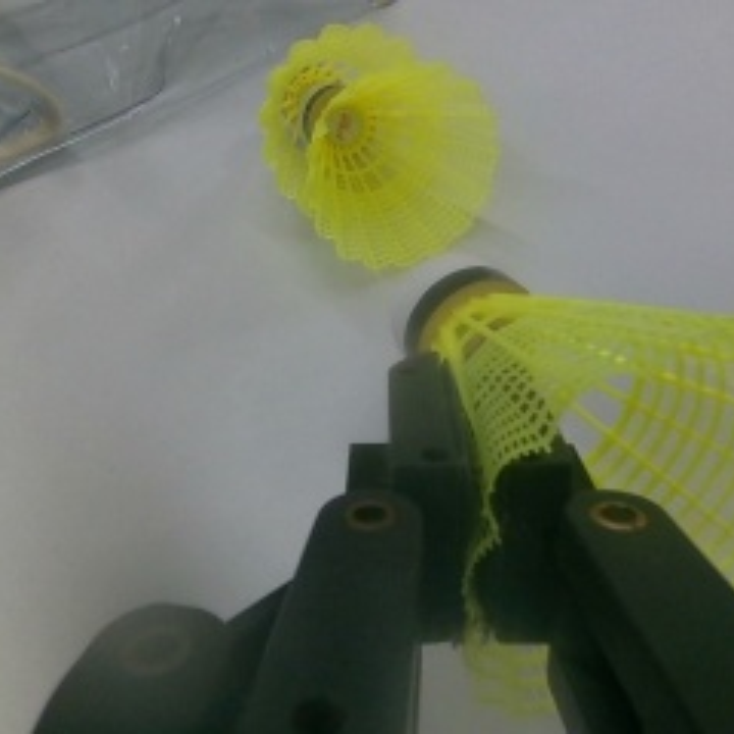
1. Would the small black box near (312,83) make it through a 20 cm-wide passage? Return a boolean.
This image doesn't seem to have a small black box in it.
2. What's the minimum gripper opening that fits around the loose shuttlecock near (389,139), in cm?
8.2 cm
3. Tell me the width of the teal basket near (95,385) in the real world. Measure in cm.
I can't spot any teal basket.
